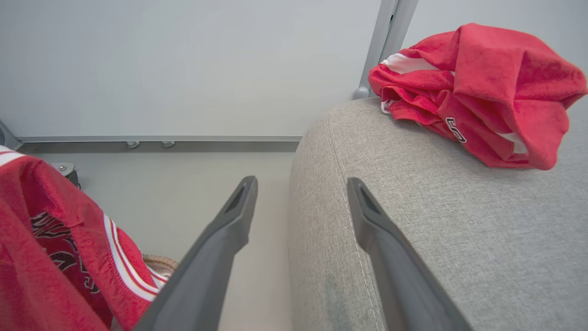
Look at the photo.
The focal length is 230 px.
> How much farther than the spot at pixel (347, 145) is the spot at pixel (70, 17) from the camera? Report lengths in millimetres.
about 161 millimeters
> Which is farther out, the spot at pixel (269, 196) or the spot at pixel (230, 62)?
the spot at pixel (269, 196)
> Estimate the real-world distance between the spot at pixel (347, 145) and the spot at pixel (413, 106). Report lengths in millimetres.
about 79 millimeters
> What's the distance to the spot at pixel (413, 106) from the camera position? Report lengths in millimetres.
about 237 millimeters
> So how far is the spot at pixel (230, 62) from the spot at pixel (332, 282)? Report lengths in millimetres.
about 497 millimeters
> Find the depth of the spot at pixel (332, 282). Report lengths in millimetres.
about 178 millimeters
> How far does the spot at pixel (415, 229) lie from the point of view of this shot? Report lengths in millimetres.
about 167 millimeters
